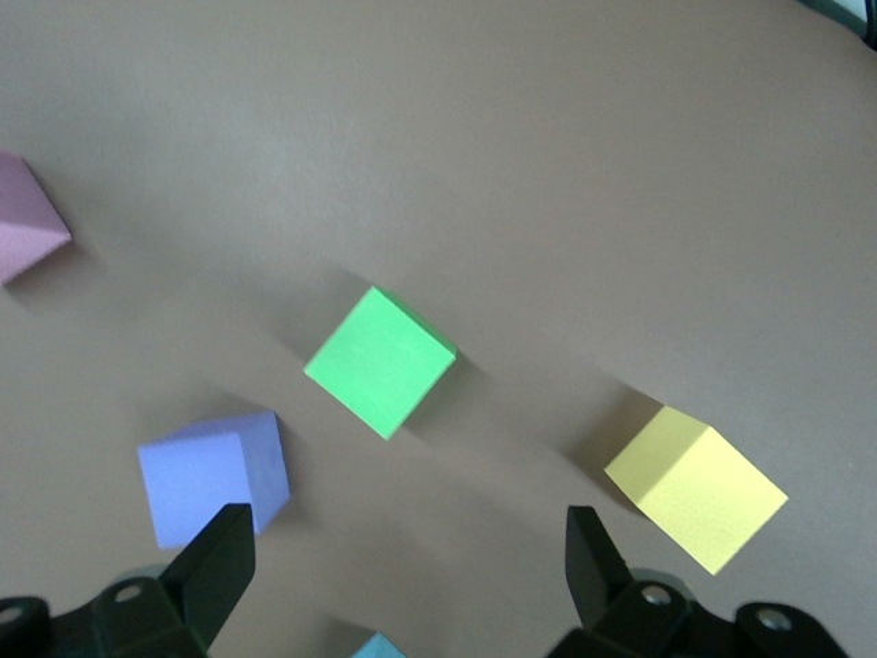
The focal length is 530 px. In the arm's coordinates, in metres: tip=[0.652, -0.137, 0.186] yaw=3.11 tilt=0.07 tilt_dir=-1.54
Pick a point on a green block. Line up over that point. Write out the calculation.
Green block: at (385, 357)
Spot straight below the gripper: (429, 421)
Offset right in the image ≈ -0.022 m
Offset up in the image ≈ 0.047 m
Image right, in the arm's axes = (cos(yaw), sin(yaw)) = (cos(3.11), sin(3.11)) = (-1.000, 0.032)
Image up, in the arm's axes = (-sin(yaw), cos(yaw)) = (-0.032, -1.000)
Move = offset right × image right + offset up × image up = -0.022 × (-1.000, 0.032) + 0.047 × (-0.032, -1.000) = (0.020, -0.048) m
New position = tip + move = (0.652, -0.137) + (0.020, -0.048) = (0.672, -0.185) m
Distance to move = √(0.020² + (-0.048)²) = 0.052 m
Lined up to begin with (within 0.02 m)? 0.052 ≥ 0.02, so no
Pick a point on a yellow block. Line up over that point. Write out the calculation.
Yellow block: at (680, 472)
Spot straight below the gripper: (429, 421)
Offset right in the image ≈ 0.140 m
Offset up in the image ≈ -0.020 m
Image right, in the arm's axes = (cos(yaw), sin(yaw)) = (cos(3.11), sin(3.11)) = (-1.000, 0.032)
Image up, in the arm's axes = (-sin(yaw), cos(yaw)) = (-0.032, -1.000)
Move = offset right × image right + offset up × image up = 0.140 × (-1.000, 0.032) + (-0.020) × (-0.032, -1.000) = (-0.139, 0.024) m
New position = tip + move = (0.652, -0.137) + (-0.139, 0.024) = (0.513, -0.113) m
Distance to move = √((-0.139)² + 0.024²) = 0.141 m
Lined up to begin with (within 0.02 m)? 0.141 ≥ 0.02, so no
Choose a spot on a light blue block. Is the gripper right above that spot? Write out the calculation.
Light blue block: at (208, 465)
Spot straight below the gripper: (429, 421)
Offset right in the image ≈ -0.124 m
Offset up in the image ≈ -0.012 m
Image right, in the arm's axes = (cos(yaw), sin(yaw)) = (cos(3.11), sin(3.11)) = (-1.000, 0.032)
Image up, in the arm's axes = (-sin(yaw), cos(yaw)) = (-0.032, -1.000)
Move = offset right × image right + offset up × image up = -0.124 × (-1.000, 0.032) + (-0.012) × (-0.032, -1.000) = (0.124, 0.008) m
New position = tip + move = (0.652, -0.137) + (0.124, 0.008) = (0.776, -0.129) m
Distance to move = √(0.124² + 0.008²) = 0.124 m
Lined up (within 0.02 m)? 0.124 ≥ 0.02, so no
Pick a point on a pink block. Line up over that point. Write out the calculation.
Pink block: at (34, 232)
Spot straight below the gripper: (429, 421)
Offset right in the image ≈ -0.239 m
Offset up in the image ≈ 0.128 m
Image right, in the arm's axes = (cos(yaw), sin(yaw)) = (cos(3.11), sin(3.11)) = (-1.000, 0.032)
Image up, in the arm's axes = (-sin(yaw), cos(yaw)) = (-0.032, -1.000)
Move = offset right × image right + offset up × image up = -0.239 × (-1.000, 0.032) + 0.128 × (-0.032, -1.000) = (0.235, -0.136) m
New position = tip + move = (0.652, -0.137) + (0.235, -0.136) = (0.887, -0.273) m
Distance to move = √(0.235² + (-0.136)²) = 0.272 m
Lined up to begin with (within 0.02 m)? 0.272 ≥ 0.02, so no
